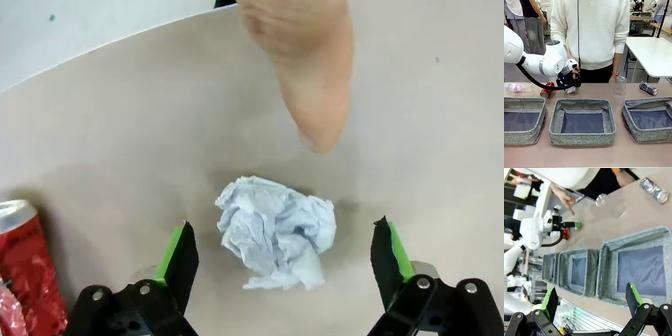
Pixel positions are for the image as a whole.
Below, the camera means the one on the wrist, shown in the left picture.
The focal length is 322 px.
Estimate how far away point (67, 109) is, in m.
0.140
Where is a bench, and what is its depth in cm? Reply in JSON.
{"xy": [448, 106], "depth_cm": 15.7}
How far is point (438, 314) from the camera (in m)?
0.085
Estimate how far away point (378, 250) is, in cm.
12.8
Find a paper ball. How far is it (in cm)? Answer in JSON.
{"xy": [276, 231], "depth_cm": 13.7}
